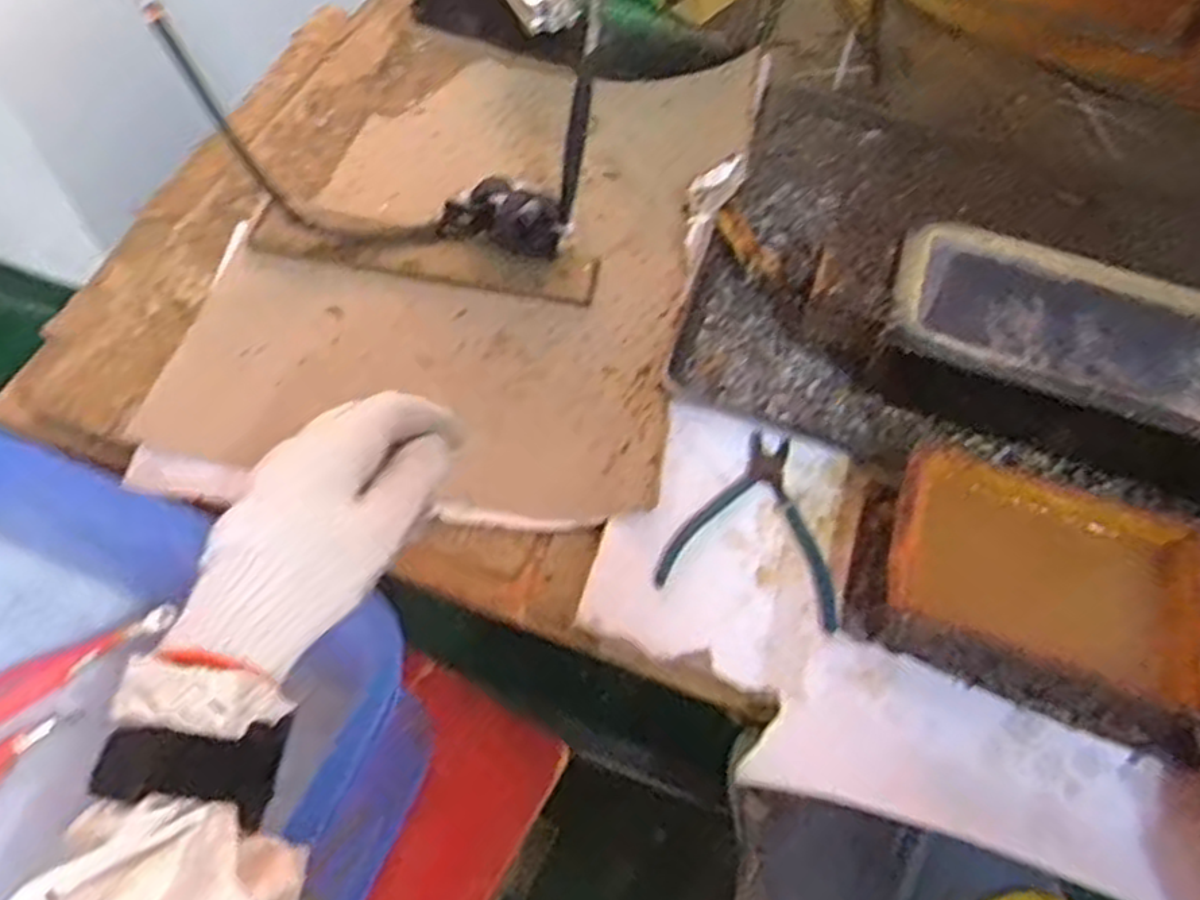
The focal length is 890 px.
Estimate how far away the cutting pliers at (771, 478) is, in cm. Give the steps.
Edges: (756, 430), (833, 634)
Actual span across the view: about 15.7 cm
Span in the image = sqrt((833 - 756)^2 + (634 - 430)^2) = 218 px
Depth = focal length * actual span / span in the image = 890 * 15.7 / 218 = 64.1 cm
